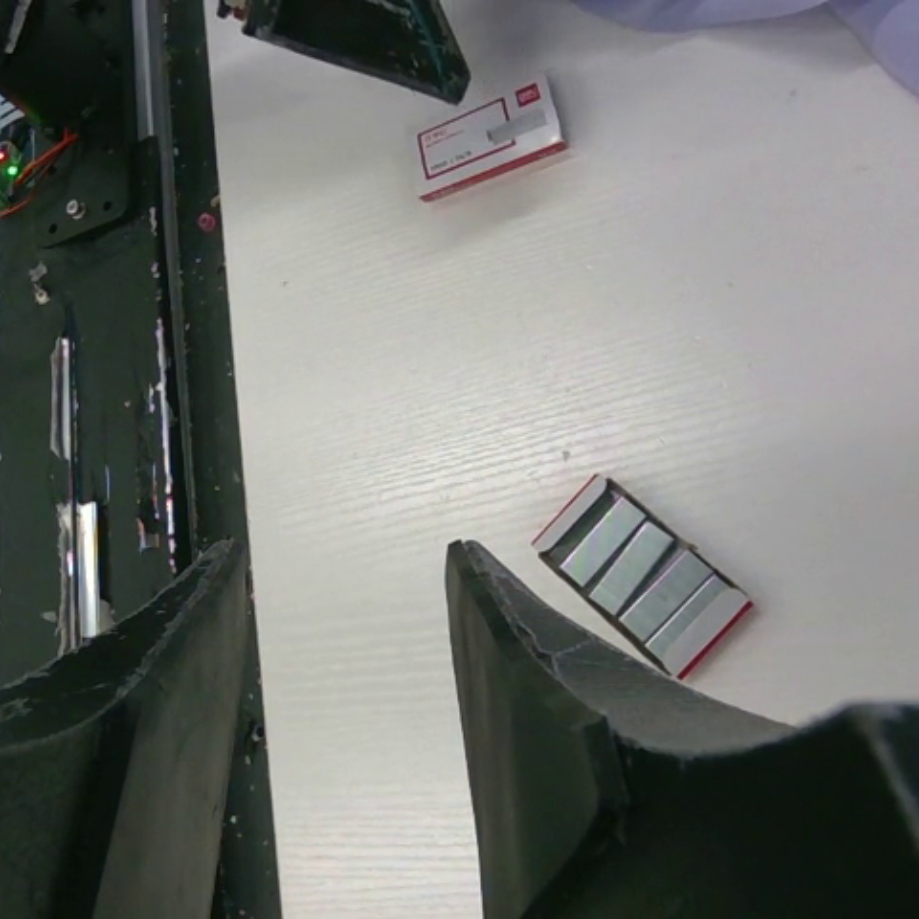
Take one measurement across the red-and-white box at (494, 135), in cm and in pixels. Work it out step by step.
True span ≈ 6.6 cm
Opposite edges: (418, 166), (555, 111)
Span in pixels = √((555 - 418)² + (166 - 111)²) = 148 px
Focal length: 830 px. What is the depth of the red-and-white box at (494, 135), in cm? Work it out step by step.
Depth = focal length × true span / span in pixels = 830 × 6.6 / 148 = 37.0 cm
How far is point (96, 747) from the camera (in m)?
0.061
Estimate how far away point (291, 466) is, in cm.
39.1
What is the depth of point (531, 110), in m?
0.377
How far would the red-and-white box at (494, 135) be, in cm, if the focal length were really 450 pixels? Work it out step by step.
Depth = focal length × true span / span in pixels = 450 × 6.6 / 148 = 20.1 cm
